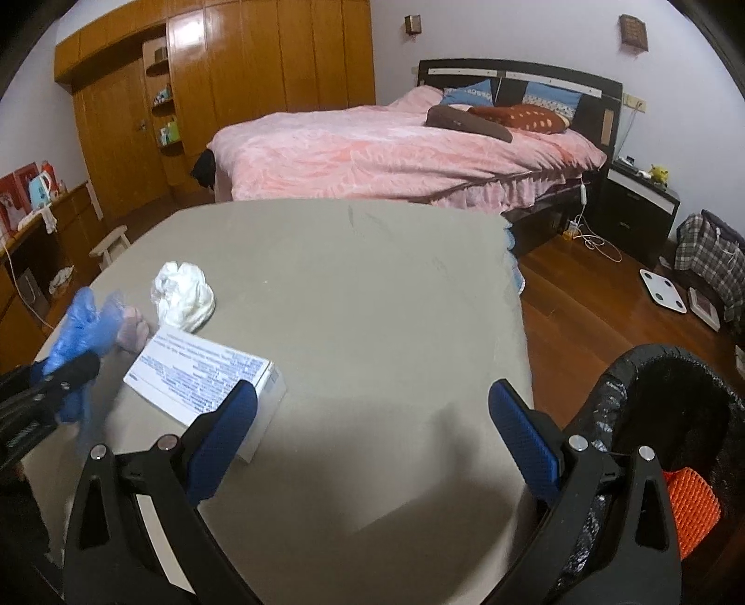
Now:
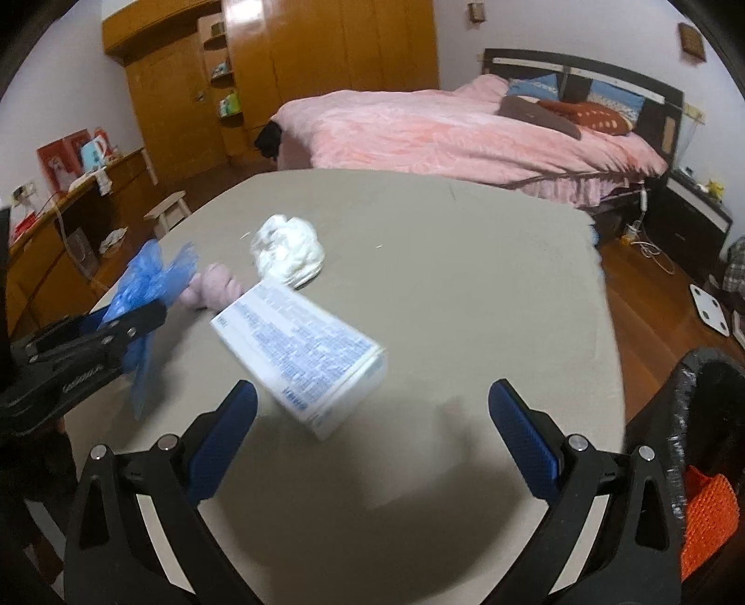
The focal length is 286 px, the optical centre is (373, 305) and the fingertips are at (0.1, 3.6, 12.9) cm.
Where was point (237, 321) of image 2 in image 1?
[145, 373]
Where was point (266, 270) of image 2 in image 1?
[162, 318]
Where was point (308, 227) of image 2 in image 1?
[196, 271]
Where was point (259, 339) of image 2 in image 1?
[167, 383]
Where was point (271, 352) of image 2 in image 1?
[180, 392]
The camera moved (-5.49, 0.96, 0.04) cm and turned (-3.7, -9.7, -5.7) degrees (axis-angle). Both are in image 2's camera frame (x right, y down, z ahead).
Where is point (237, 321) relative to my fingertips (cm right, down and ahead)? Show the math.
Match in image 1: (145, 373)
Lens distortion: too large to triangulate
Estimated depth ≈ 16.4 cm
Right of the camera ≈ -8.5 cm
Down from the camera ≈ 1.0 cm
Offset = (right, down, depth) − fingertips = (-8.5, 1.0, 16.4) − (0.1, 3.6, 12.9) = (-8.6, -2.6, 3.5) cm
Between the fingers? no
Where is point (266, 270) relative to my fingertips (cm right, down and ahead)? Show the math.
Match in image 1: (162, 318)
Lens distortion: too large to triangulate
Estimated depth ≈ 21.5 cm
Right of the camera ≈ -8.6 cm
Down from the camera ≈ -2.8 cm
Offset = (right, down, depth) − fingertips = (-8.6, -2.8, 21.5) − (0.1, 3.6, 12.9) = (-8.7, -6.4, 8.6) cm
Between the fingers? no
